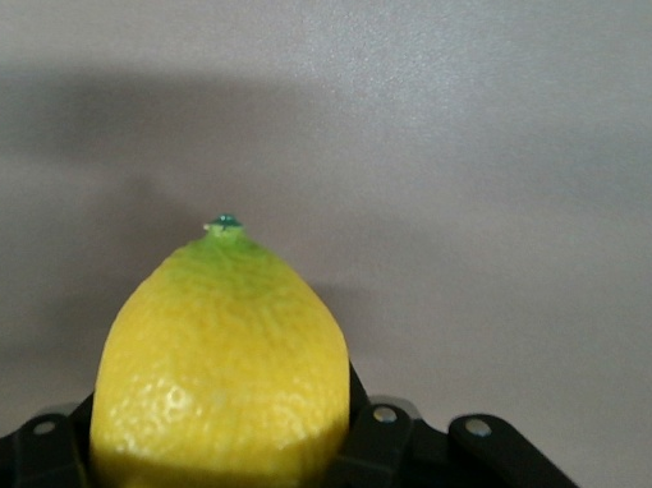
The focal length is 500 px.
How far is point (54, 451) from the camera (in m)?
0.099
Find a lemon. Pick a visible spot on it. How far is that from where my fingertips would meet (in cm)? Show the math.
Where the fingertips would meet: at (237, 365), depth ≈ 16.4 cm
Lemon: at (223, 387), depth ≈ 9.5 cm
Forward = object depth − fingertip depth = 9.5 − 16.4 = -6.9 cm
Right of the fingertips ≈ 0.2 cm
Down from the fingertips ≈ -2.1 cm
Straight-line distance = √(forward² + right² + down²) = √((-6.9)² + 0.2² + (-2.1)²) = 7.2 cm
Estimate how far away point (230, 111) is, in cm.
17.7
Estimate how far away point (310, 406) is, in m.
0.100
